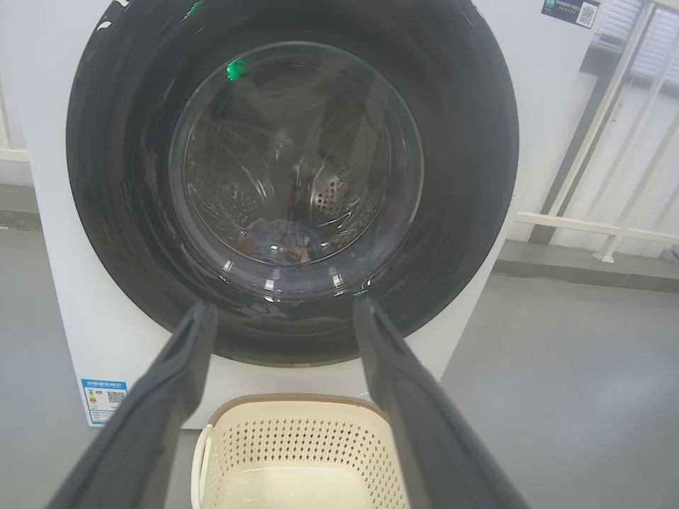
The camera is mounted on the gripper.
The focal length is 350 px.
Input: what depth is pixel (x=523, y=472) at
Output: 63.4 centimetres.
Input: what depth is pixel (x=554, y=290) at
Output: 134.5 centimetres.
Input: what depth is pixel (x=411, y=119) at
Output: 36.1 centimetres.
